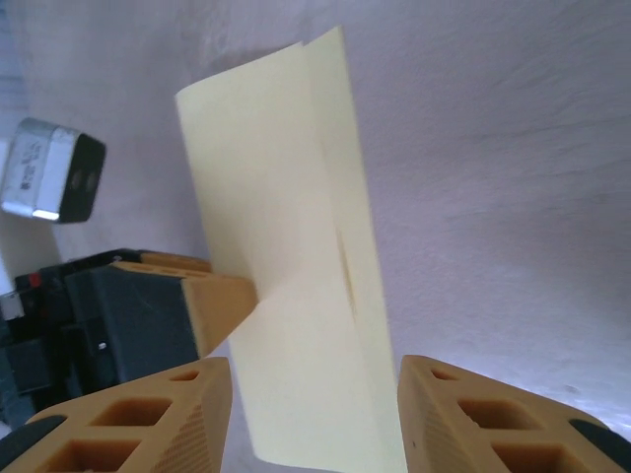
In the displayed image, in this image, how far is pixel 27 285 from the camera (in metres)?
0.164

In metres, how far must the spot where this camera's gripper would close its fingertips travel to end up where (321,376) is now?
0.107

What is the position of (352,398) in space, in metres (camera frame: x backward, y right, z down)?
(-0.180, 0.018, 0.077)

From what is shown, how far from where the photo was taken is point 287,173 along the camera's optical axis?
18.0 cm

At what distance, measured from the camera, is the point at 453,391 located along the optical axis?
2.86 inches

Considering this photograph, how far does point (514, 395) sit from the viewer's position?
0.233ft

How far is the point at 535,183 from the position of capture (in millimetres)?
108

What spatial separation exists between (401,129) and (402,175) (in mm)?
16

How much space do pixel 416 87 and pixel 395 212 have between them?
0.044 m

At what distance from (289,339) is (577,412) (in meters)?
0.153

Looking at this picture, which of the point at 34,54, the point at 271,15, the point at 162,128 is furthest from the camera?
the point at 34,54

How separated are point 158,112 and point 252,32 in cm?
11.9

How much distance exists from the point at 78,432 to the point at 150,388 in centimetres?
1.5

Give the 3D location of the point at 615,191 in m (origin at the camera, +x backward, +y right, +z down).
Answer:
(-0.096, 0.075, -0.011)

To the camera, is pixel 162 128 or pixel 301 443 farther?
pixel 162 128

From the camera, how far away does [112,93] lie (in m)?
0.323

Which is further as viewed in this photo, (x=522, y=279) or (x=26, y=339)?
(x=26, y=339)

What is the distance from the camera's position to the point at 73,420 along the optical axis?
6.3 cm

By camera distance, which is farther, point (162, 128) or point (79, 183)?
point (162, 128)

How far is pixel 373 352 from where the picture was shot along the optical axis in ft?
0.542

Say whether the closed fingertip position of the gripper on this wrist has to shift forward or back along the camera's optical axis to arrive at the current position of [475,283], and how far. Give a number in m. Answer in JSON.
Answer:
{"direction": "forward", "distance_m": 0.033}

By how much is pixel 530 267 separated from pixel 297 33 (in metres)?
0.127

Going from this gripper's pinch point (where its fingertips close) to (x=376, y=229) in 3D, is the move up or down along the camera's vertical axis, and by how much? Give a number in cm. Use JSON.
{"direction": "up", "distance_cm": 3.6}

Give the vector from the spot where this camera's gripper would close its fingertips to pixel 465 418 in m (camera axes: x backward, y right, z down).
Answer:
(0.030, 0.025, -0.003)

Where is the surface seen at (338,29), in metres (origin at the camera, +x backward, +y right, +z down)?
(-0.146, 0.010, -0.078)

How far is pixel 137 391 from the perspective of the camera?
0.240 ft

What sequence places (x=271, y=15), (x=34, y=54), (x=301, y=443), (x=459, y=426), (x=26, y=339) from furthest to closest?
(x=34, y=54), (x=301, y=443), (x=271, y=15), (x=26, y=339), (x=459, y=426)
